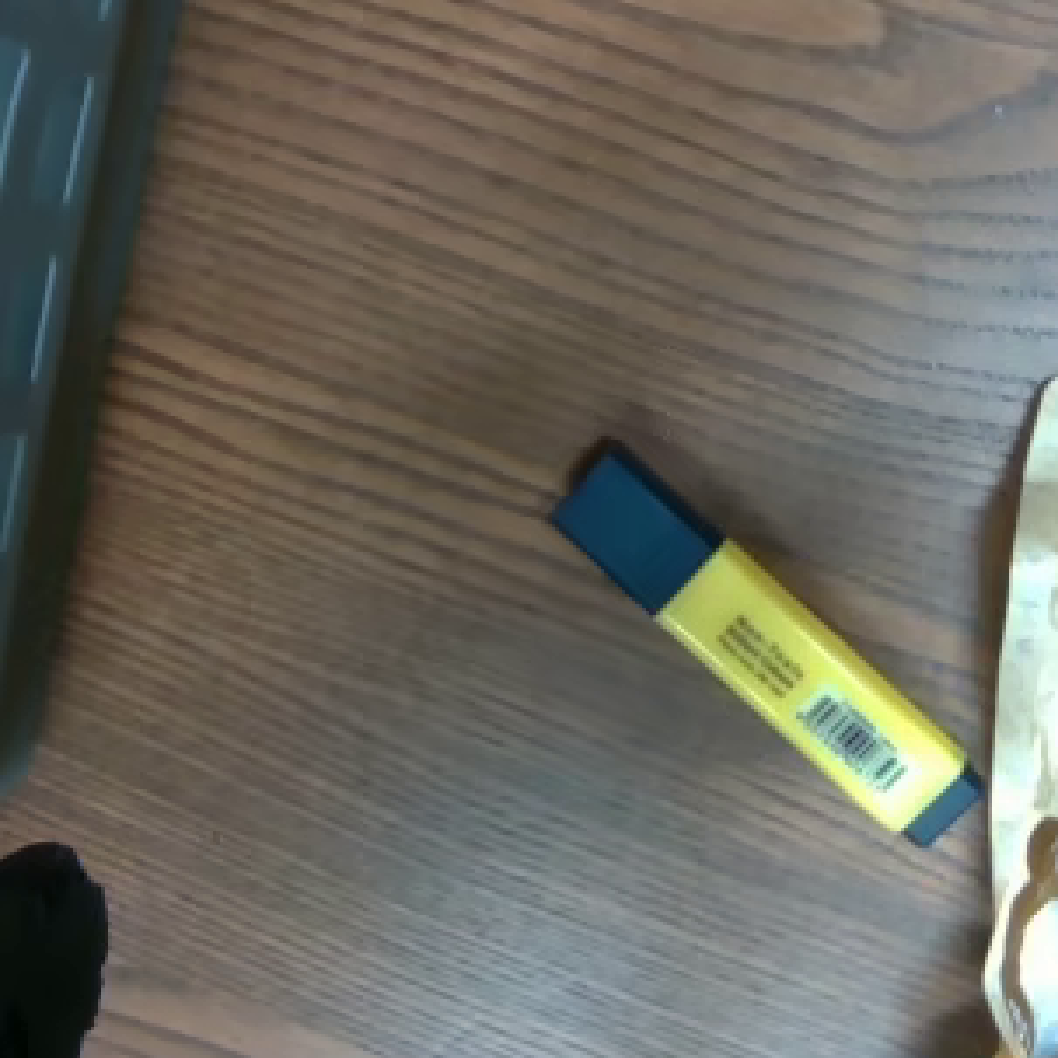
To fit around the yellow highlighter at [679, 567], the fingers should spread 2.4 centimeters.
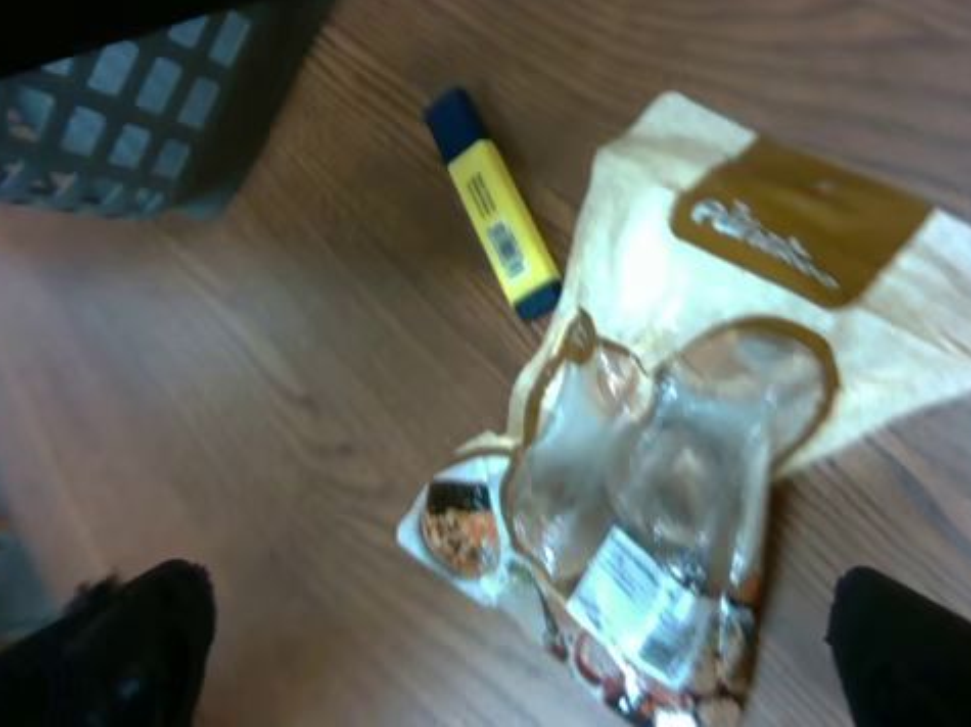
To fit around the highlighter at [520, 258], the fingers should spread 2.3 centimeters.
